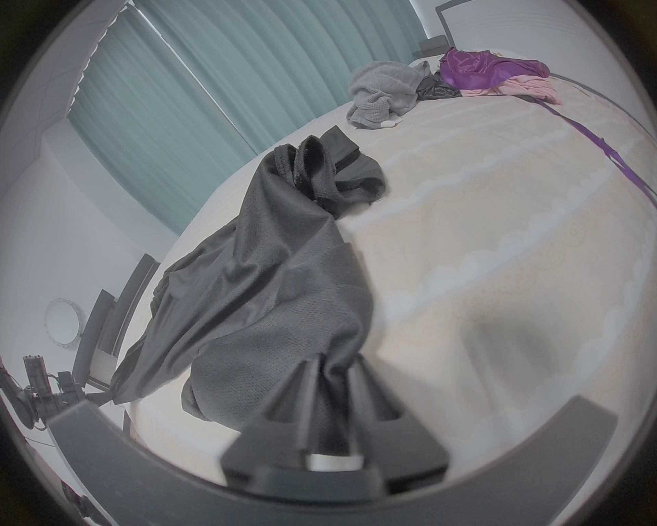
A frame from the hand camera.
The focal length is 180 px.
Input: Need depth of pixel (360, 112) from the camera. Measure in inches.
Output: Roughly 10.4in from the viewpoint.
Input: Say which is more distant from the camera: pixel (174, 335) or pixel (292, 289).
Output: The more distant is pixel (174, 335).
Input: Which one is more distant from the lens: pixel (386, 133) or pixel (330, 315)?
Output: Pixel (386, 133) is the more distant one.
Input: Of pixel (388, 189) and pixel (490, 264), which lies nearer to the camera?
Output: Should be pixel (490, 264).
